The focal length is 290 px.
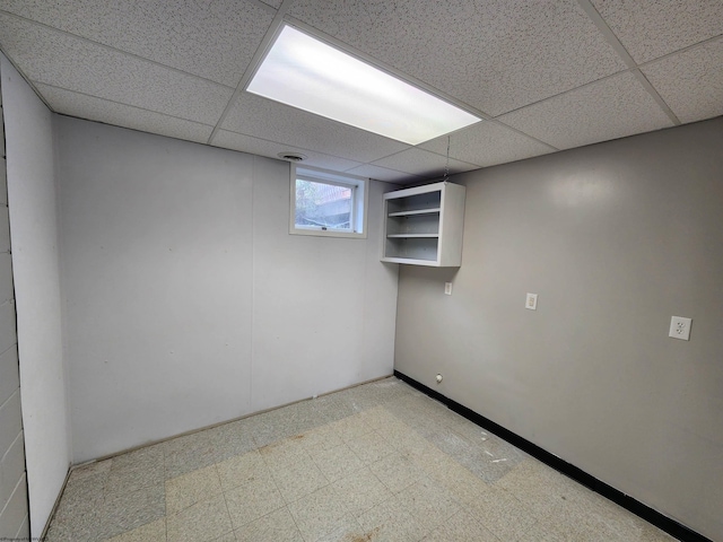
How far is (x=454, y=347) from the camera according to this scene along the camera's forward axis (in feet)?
9.41

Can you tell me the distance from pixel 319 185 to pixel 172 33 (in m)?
1.91

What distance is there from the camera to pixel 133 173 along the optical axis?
1.98 m

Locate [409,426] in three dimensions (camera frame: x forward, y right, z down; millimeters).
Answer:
(2566, 425, 1374)

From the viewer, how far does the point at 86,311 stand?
6.29 feet

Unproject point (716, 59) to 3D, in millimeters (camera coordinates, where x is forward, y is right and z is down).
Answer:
(1046, 1281, -764)

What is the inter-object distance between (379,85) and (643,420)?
2.46m

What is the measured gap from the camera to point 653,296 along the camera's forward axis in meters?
1.71

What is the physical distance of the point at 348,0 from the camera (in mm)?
892

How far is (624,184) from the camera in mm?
1812

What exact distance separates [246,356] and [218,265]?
83 cm

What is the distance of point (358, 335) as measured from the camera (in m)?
3.26

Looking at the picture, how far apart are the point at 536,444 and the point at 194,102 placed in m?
3.25

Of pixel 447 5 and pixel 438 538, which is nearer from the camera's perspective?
pixel 447 5

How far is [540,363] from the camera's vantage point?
87.6 inches

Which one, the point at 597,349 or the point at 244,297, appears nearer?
the point at 597,349

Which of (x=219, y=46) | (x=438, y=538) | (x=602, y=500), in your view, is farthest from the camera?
(x=602, y=500)

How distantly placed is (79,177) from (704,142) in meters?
3.61

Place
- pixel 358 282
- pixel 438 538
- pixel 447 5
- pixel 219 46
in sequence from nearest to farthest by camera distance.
1. pixel 447 5
2. pixel 219 46
3. pixel 438 538
4. pixel 358 282

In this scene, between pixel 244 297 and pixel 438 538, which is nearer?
pixel 438 538

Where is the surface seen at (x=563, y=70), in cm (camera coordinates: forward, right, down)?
(116, 81, -80)

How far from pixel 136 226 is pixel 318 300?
1.57 metres

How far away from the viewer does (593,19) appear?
912 mm
